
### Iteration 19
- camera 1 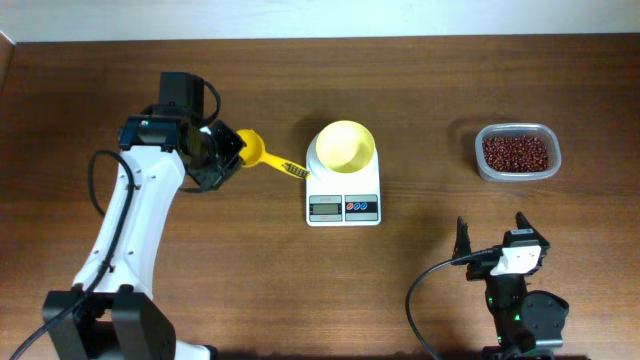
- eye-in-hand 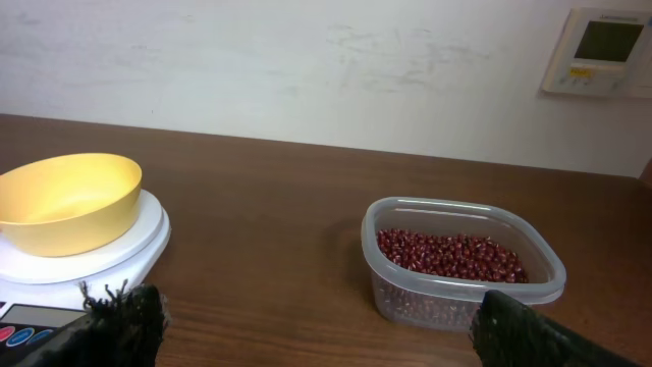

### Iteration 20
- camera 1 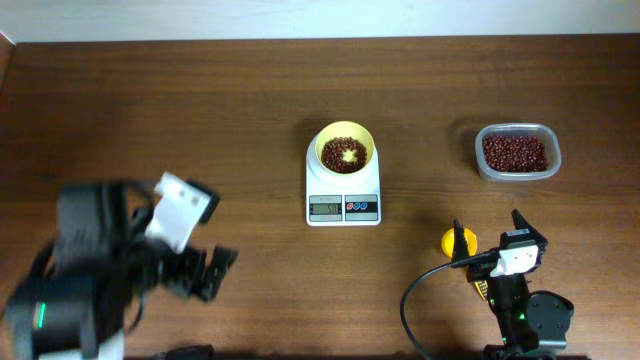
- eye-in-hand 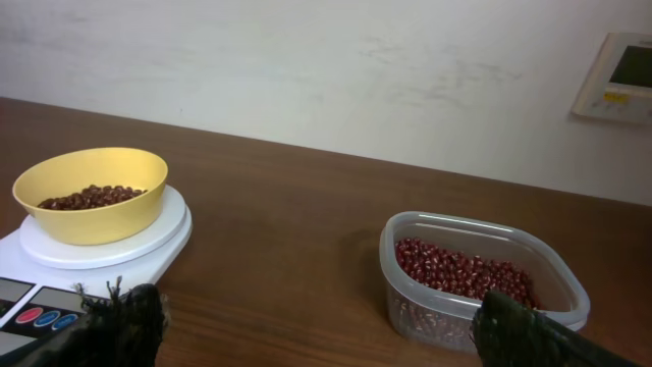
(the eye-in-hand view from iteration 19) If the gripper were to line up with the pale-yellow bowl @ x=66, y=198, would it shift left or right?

Left.

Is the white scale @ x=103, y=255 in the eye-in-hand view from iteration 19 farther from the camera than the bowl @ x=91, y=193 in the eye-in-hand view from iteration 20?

No.

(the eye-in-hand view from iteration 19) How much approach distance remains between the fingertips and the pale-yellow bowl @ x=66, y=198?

About 223 mm.

